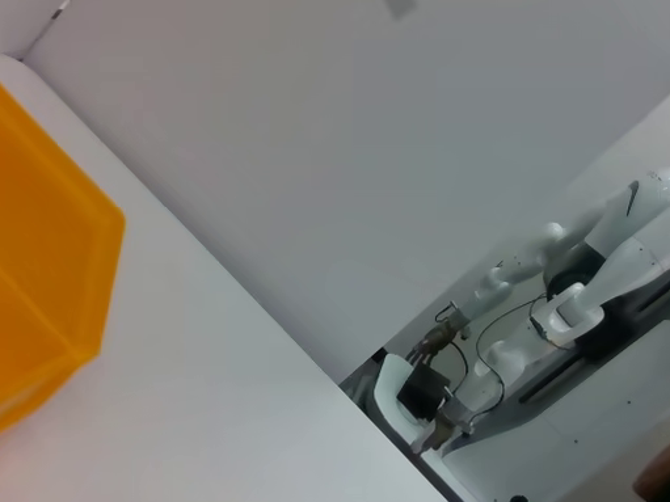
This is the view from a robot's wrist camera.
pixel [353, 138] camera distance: 678 mm
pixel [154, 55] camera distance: 692 mm
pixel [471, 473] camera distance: 2027 mm
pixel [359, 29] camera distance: 656 mm
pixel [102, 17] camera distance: 692 mm
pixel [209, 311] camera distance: 630 mm
